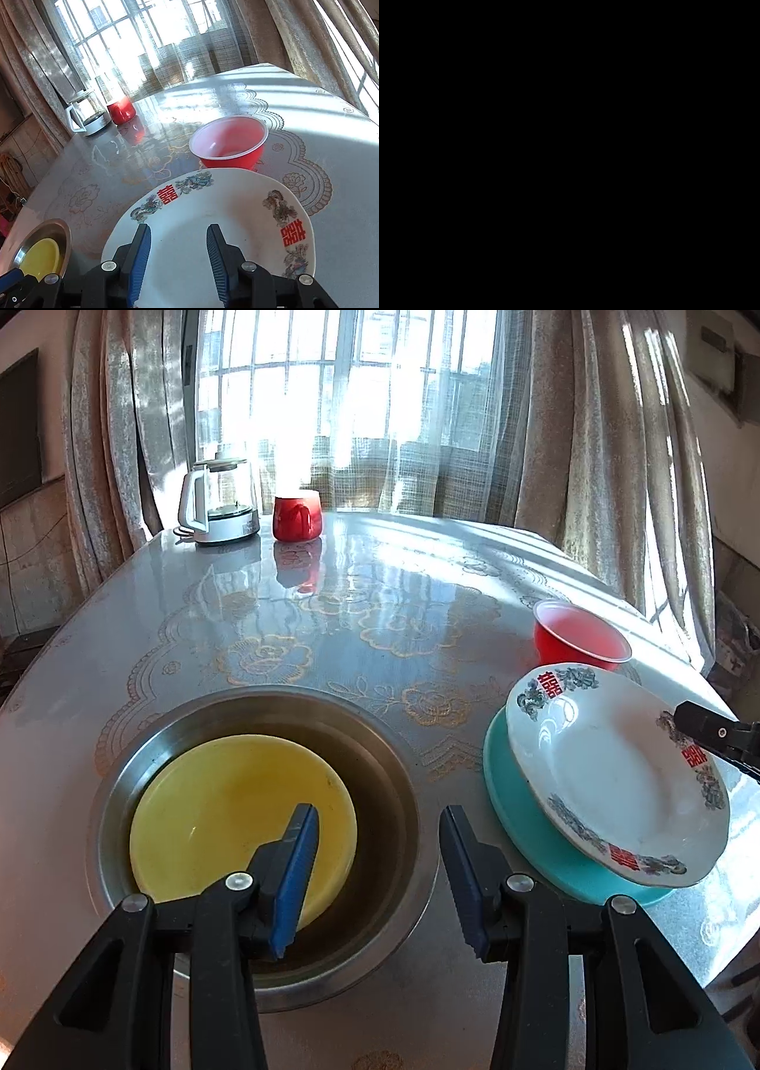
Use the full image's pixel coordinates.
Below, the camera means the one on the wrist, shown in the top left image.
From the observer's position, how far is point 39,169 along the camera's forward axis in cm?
142.7

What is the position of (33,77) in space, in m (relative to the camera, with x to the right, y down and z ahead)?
(-0.921, -0.505, 0.840)

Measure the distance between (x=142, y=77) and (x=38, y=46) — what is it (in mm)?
720

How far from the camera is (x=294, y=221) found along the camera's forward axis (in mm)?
142

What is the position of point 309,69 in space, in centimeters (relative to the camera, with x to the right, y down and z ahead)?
(54.3, -39.6, 70.8)

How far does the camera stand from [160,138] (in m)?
0.47

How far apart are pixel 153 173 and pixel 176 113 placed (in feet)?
0.87

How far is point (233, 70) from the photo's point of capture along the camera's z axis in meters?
0.78

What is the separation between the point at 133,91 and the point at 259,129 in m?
0.98

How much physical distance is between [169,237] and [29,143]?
5.793 feet

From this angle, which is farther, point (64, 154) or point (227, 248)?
point (64, 154)

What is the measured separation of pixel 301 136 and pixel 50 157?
1761mm

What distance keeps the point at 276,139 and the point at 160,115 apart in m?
0.38

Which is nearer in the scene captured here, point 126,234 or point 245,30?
point 126,234

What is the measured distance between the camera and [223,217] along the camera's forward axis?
0.660 feet

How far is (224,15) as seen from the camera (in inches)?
34.72

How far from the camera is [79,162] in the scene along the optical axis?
0.54 meters

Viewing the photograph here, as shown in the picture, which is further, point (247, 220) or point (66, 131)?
point (66, 131)

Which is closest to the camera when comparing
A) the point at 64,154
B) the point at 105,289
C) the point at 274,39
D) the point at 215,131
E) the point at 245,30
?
the point at 105,289

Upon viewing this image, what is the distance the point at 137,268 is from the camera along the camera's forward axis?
77 millimetres

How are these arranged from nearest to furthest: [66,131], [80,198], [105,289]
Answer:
[105,289] → [80,198] → [66,131]

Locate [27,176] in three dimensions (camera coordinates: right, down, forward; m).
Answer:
(-1.590, 0.176, 1.437)

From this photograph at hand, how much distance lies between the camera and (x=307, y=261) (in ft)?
0.35
